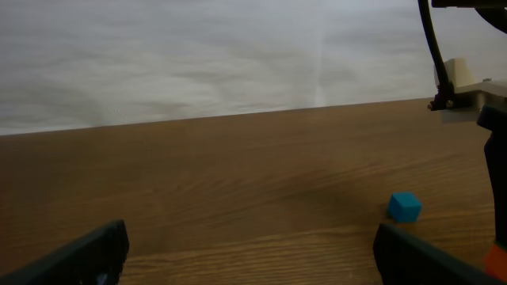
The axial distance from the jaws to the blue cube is 18.6 cm.
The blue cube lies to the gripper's right.
